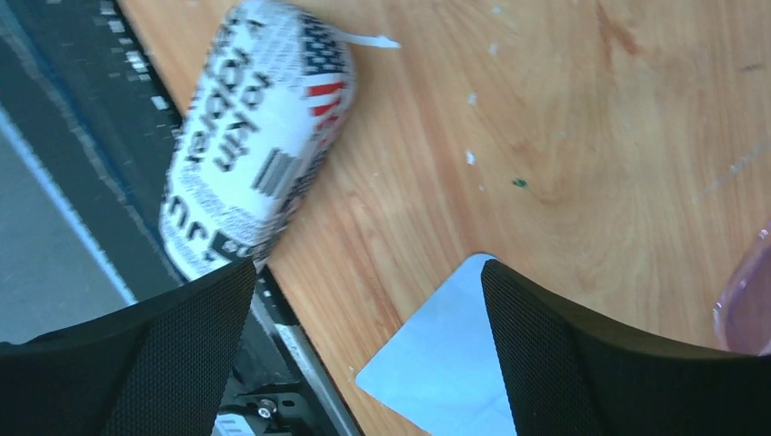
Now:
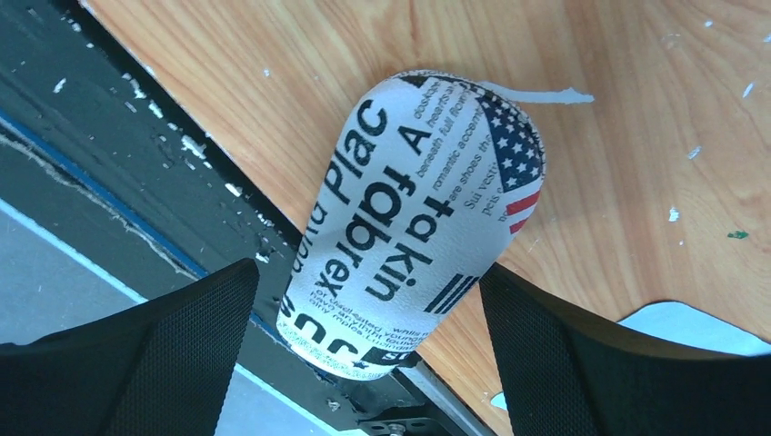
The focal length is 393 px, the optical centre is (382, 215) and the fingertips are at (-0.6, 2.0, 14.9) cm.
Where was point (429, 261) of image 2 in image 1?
[255, 130]
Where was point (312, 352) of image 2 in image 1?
[176, 244]
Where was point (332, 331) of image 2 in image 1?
[191, 212]
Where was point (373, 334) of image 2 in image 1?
[217, 213]
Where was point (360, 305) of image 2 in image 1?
[210, 179]
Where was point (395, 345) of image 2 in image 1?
[233, 229]
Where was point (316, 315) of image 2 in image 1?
[182, 194]
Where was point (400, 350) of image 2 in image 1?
[237, 238]
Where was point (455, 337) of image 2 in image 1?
[320, 286]
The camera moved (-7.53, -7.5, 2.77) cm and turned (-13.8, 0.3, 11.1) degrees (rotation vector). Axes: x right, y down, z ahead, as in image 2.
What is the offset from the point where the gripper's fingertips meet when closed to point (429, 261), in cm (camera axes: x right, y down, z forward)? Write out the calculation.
Same point in image 1: (255, 130)
Lens distortion: small
Without the rotation = (255, 130) rotated by (13.8, -0.3, -11.1) degrees = (218, 53)
Parallax in x = 218 - 429 = -211 px
Pixels from centre = 218 - 382 = -164 px
Depth = (focal length * move right - pixels from centre * move ahead) / parallax = (393 * (-7.53) - (-164) * 2.77) / (-211) = (-2959.29 - (-454.28)) / (-211) = -2505.01 / (-211) = 11.9 cm
Right of the camera = (x - centre x) * depth / focal length = (429 - 382) * 11.9 / 393 = 1.4 cm
Down from the camera = (y - centre y) * depth / focal length = (261 - 215) * 11.9 / 393 = 1.4 cm
Offset = (right, down, depth) - fingertips = (1.4, 1.4, 11.9) - (-0.6, 2.0, 14.9) = (2.0, -0.6, -3.0) cm
Between the fingers? no
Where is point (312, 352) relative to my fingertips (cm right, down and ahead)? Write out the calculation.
Same point in image 1: (176, 244)
Lens distortion: small
Without the rotation = (176, 244) rotated by (13.8, -0.3, -11.1) degrees = (174, 189)
Parallax in y = 189 - 352 = -163 px
Pixels from centre = 189 - 215 = -26 px
Depth = (focal length * move down - pixels from centre * move ahead) / parallax = (393 * (-7.5) - (-26) * 2.77) / (-163) = (-2947.5 - (-72.02)) / (-163) = -2875.48 / (-163) = 17.6 cm
Right of the camera = (x - centre x) * depth / focal length = (312 - 382) * 17.6 / 393 = -3.1 cm
Down from the camera = (y - centre y) * depth / focal length = (352 - 215) * 17.6 / 393 = 6.1 cm
Offset = (right, down, depth) - fingertips = (-3.1, 6.1, 17.6) - (-0.6, 2.0, 14.9) = (-2.5, 4.1, 2.7) cm
Between the fingers? no
